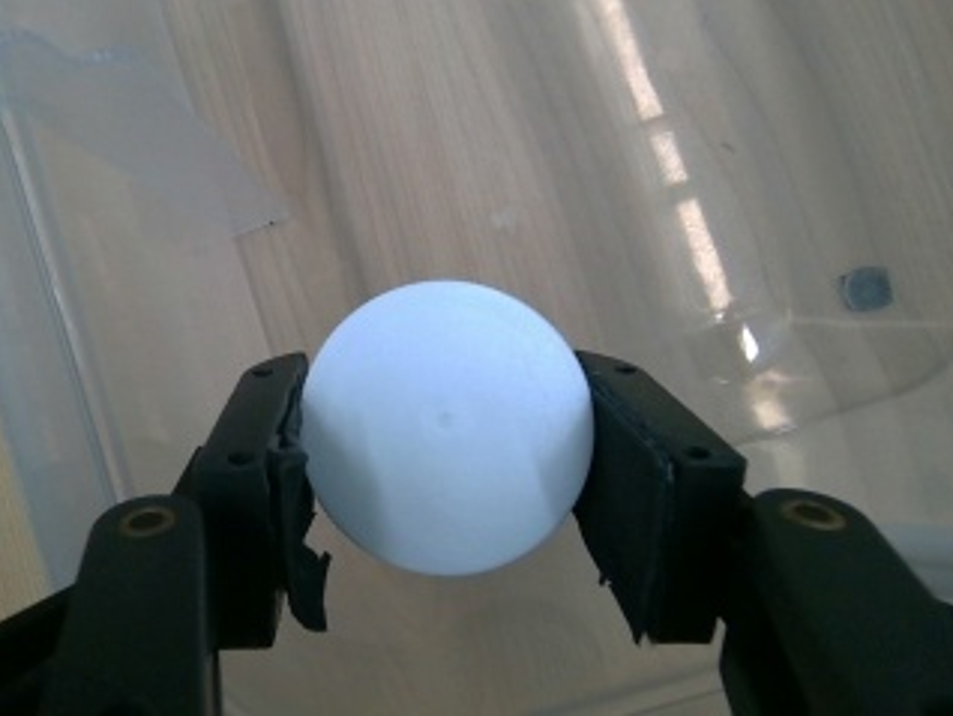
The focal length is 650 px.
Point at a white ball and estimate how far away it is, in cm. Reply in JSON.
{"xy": [448, 393], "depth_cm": 7.8}
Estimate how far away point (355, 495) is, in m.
0.08
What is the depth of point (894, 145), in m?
0.16
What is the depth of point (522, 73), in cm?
16.7
